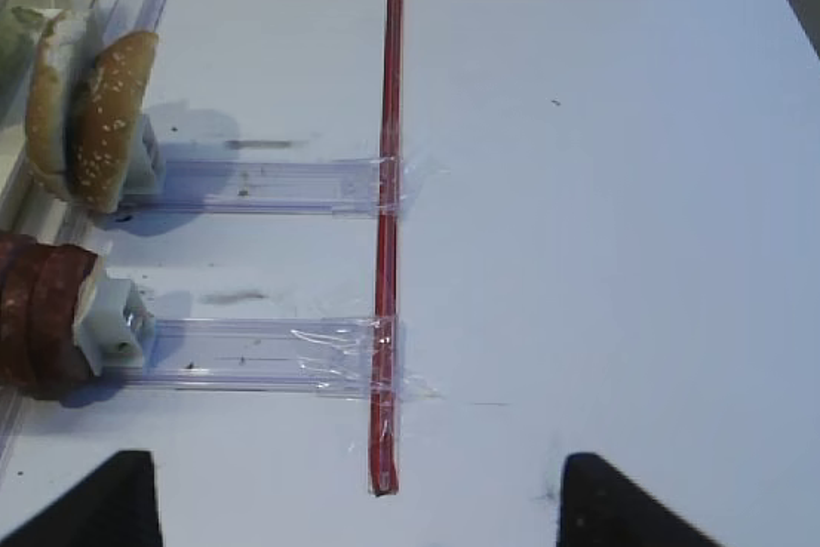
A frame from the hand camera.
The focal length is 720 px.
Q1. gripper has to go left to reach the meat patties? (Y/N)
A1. Y.

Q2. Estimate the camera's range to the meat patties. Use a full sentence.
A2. The meat patties is at a depth of 26.8 cm.

